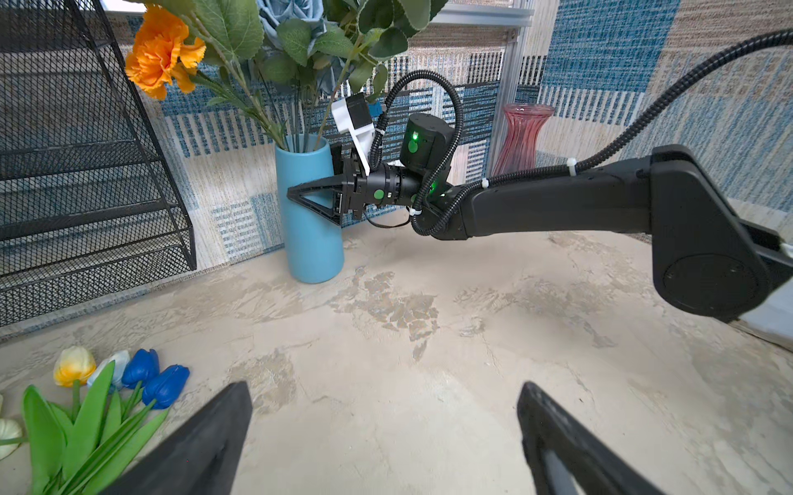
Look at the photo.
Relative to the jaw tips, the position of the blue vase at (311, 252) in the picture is higher.
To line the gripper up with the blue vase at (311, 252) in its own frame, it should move 0.11 m left and 0.13 m down.
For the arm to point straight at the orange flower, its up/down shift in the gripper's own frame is 0.12 m up.
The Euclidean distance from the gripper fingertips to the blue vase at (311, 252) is 0.37 m.
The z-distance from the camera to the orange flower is 0.28 m.
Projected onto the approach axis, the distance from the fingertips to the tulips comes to 0.14 m.
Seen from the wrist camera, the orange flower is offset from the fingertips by 0.21 m left.
